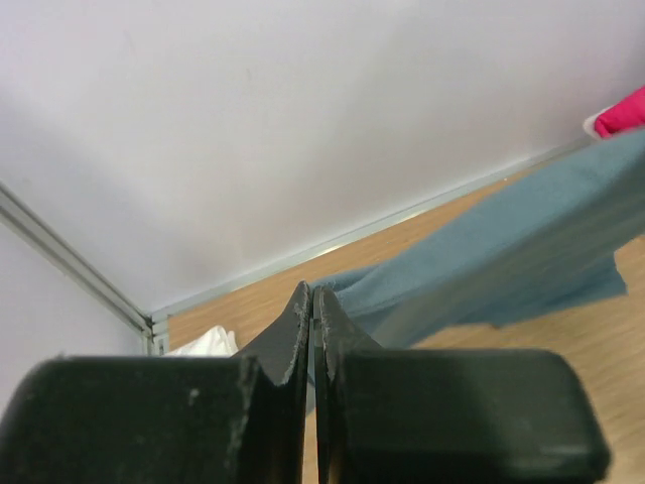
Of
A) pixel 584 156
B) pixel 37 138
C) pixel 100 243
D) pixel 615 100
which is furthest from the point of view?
pixel 615 100

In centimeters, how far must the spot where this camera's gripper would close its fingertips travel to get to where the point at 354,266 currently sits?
63.1

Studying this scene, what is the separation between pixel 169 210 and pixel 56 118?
0.21 metres

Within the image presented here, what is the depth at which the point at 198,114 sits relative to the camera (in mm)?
566

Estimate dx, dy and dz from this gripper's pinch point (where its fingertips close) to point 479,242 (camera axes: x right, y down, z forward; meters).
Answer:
(0.083, -0.019, 0.052)

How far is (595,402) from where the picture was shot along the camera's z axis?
0.55 metres

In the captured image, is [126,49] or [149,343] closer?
[126,49]

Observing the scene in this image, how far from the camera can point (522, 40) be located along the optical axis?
2.172 feet

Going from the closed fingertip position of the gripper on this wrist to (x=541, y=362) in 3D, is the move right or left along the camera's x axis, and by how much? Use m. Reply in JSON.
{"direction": "right", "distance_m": 0.023}

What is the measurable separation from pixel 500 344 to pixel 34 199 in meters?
0.74

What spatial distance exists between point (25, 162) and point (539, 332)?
2.602ft

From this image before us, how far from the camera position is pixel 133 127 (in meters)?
0.55

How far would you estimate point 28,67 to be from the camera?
45.8 centimetres

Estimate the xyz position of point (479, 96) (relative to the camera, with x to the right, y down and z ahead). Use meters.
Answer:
(0.283, -0.268, 0.713)

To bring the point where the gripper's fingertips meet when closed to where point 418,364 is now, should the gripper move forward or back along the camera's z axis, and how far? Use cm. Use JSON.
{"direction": "back", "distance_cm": 11.5}

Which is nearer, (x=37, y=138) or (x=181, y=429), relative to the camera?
(x=181, y=429)

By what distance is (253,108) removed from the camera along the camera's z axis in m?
0.59

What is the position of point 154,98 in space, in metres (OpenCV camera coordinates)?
(-0.228, -0.197, 0.531)

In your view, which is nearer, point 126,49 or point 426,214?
point 126,49

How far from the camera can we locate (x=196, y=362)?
0.03 meters

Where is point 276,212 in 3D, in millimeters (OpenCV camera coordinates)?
(-88, -60, 741)

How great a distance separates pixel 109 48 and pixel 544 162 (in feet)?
2.74

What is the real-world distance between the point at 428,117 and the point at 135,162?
0.50 m

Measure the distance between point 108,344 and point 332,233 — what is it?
0.47 metres

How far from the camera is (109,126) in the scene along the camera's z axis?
1.754 ft

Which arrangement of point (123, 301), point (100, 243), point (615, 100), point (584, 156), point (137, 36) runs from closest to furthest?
point (584, 156), point (137, 36), point (100, 243), point (123, 301), point (615, 100)

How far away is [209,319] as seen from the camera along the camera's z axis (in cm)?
76.9
